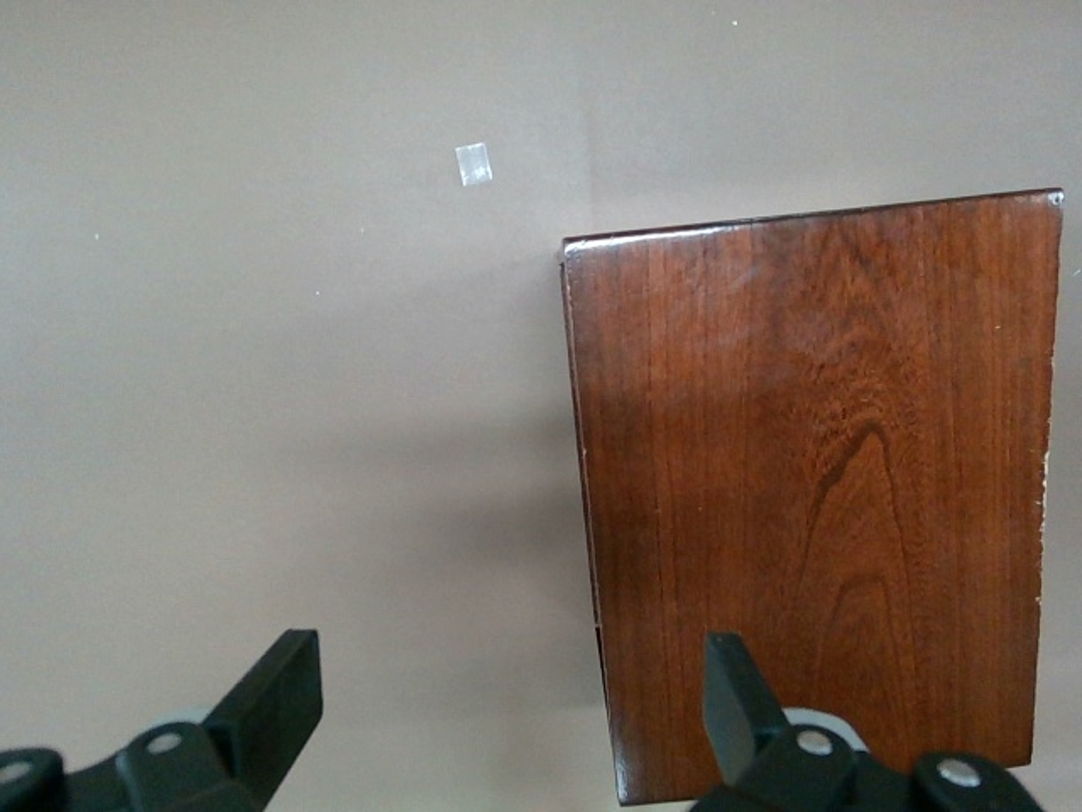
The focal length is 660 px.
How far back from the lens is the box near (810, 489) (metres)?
~0.362 metres

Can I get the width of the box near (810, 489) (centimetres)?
~25.5 centimetres

